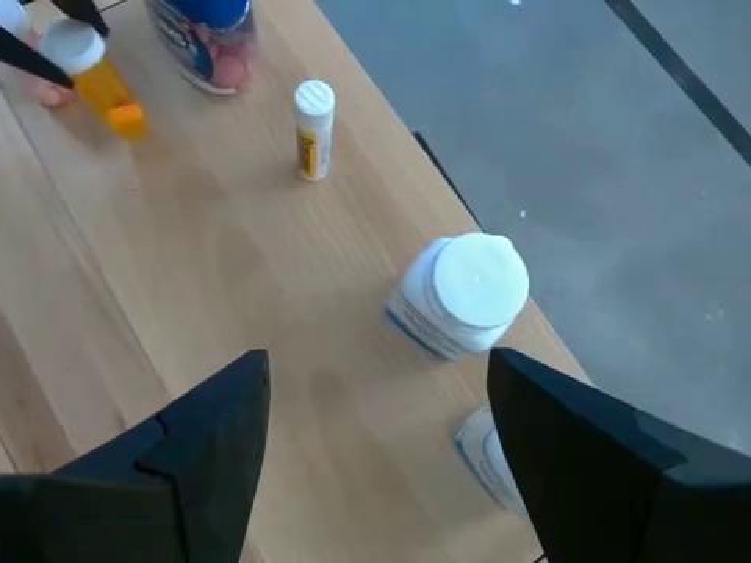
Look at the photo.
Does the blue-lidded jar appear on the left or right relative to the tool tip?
Left
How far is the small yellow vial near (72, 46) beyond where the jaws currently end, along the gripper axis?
Approximately 15.7 centimetres
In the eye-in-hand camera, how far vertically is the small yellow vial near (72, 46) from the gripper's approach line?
7.6 centimetres up
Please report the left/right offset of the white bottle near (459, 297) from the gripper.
3.6 centimetres right
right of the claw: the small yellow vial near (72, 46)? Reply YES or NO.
NO
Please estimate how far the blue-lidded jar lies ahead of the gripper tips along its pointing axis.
Approximately 17.2 centimetres
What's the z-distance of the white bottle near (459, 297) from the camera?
Approximately 19.7 centimetres
